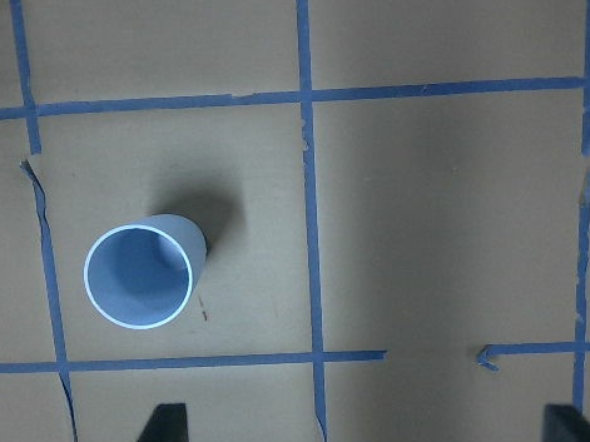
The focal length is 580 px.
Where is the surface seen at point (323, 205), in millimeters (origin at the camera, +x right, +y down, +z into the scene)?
(26, -13, 517)

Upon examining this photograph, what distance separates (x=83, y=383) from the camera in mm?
563

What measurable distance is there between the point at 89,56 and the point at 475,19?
0.330 meters

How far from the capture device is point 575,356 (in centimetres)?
53.1

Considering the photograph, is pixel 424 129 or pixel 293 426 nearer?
pixel 424 129

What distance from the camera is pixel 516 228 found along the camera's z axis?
20.14 inches

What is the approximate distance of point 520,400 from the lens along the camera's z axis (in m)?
0.542

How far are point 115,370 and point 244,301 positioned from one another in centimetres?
14.2

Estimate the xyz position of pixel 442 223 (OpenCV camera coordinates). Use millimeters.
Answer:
(132, 2, 514)

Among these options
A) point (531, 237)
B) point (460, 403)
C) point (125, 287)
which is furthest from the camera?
point (460, 403)

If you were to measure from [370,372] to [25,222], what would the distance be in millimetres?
345

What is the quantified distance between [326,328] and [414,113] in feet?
0.692

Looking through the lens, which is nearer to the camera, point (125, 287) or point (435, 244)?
point (125, 287)

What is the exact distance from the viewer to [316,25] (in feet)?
1.601

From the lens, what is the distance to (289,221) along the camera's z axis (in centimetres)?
52.2

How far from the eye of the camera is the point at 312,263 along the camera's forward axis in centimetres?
52.8

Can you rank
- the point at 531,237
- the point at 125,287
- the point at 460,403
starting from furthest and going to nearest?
the point at 460,403 → the point at 531,237 → the point at 125,287

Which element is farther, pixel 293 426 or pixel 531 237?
pixel 293 426

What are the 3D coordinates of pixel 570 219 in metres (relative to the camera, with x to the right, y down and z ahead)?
(0.244, -0.001, 0.507)

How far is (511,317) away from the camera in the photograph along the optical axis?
1.731 ft

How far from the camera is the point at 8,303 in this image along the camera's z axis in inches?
21.69

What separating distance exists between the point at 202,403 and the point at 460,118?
14.01 inches

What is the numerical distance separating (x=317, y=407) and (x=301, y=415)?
0.057 ft
